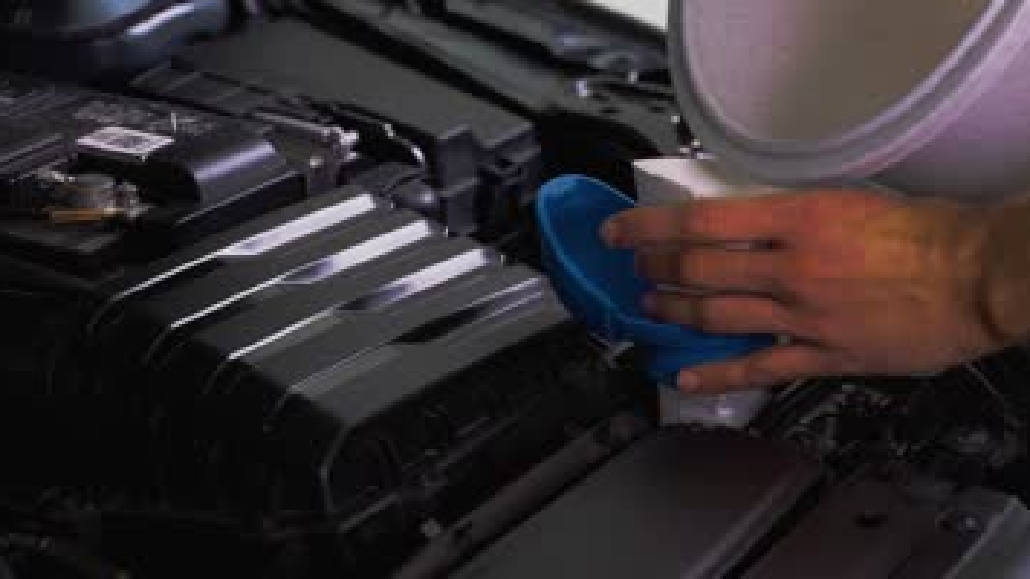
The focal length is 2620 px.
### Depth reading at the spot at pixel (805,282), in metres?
1.151 metres

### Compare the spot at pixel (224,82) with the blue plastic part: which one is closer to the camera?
the blue plastic part

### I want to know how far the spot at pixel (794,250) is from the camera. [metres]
1.151 metres

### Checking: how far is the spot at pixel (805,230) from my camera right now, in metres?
1.147 metres

